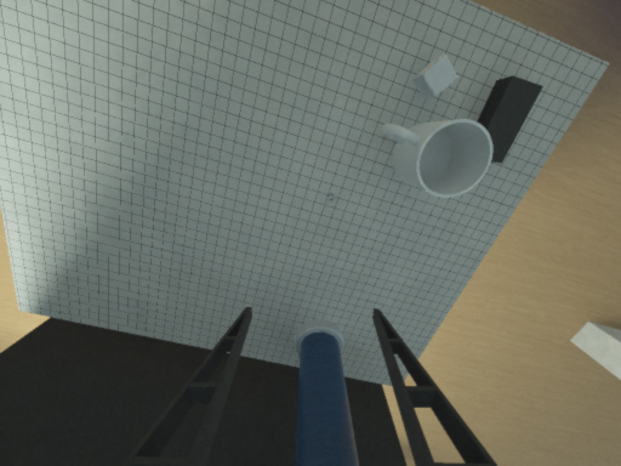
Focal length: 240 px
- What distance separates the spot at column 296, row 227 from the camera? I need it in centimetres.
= 36
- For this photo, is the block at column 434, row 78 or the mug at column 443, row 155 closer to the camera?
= block
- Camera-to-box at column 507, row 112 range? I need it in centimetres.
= 28
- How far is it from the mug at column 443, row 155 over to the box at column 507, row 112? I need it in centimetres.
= 8
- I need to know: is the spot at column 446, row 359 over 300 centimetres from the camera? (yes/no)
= No.
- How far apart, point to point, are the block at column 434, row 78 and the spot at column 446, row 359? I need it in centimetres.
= 186
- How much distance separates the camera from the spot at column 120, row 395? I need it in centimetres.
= 41
